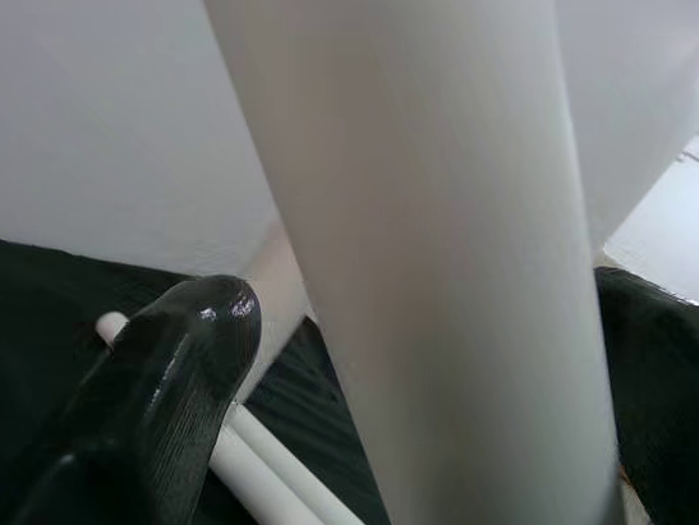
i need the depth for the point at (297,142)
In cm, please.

It's about 6.2 cm away.

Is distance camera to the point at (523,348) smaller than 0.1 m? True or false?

true

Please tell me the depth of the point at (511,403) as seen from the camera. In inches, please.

It's about 2.5 in away.

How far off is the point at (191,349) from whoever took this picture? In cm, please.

Looks like 7.0 cm.

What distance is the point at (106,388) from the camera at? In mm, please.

Close to 61 mm.

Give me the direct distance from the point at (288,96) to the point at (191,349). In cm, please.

3.5 cm

